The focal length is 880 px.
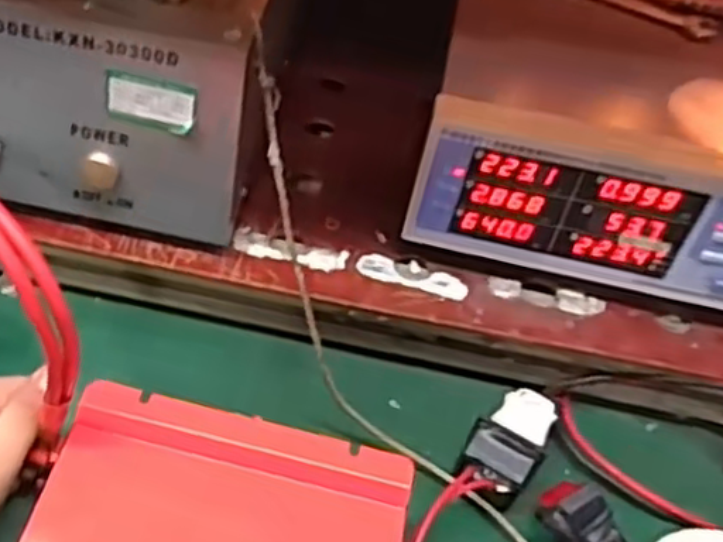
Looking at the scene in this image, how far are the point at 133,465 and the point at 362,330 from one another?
0.180 metres

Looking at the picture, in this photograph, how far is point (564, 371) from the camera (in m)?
0.547

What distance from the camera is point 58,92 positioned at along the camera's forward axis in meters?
0.449

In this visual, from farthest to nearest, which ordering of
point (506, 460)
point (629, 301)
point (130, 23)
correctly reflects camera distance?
point (629, 301) → point (506, 460) → point (130, 23)

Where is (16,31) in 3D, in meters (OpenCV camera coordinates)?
(-0.174, -0.121, 0.426)

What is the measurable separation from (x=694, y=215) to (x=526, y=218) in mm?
84

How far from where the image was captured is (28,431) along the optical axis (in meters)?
0.405

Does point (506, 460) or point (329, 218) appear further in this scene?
point (329, 218)

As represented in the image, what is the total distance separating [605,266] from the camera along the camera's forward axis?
52.7 cm

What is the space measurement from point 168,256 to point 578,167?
0.770 ft

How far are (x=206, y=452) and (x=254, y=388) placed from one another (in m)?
0.124

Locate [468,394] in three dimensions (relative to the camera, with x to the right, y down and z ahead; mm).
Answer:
(63, 77, 554)

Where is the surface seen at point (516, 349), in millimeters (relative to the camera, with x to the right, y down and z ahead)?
(86, 46, 522)

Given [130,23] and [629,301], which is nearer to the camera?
[130,23]

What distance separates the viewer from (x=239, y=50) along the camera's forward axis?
1.408 feet

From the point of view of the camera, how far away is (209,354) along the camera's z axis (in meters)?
0.552

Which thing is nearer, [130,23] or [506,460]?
[130,23]

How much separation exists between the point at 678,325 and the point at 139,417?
1.062 feet

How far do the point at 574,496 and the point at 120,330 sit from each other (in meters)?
0.283

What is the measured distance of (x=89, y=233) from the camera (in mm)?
513

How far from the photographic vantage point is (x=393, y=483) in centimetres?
42.4

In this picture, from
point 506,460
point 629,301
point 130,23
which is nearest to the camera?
point 130,23

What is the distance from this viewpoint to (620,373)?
1.739 feet
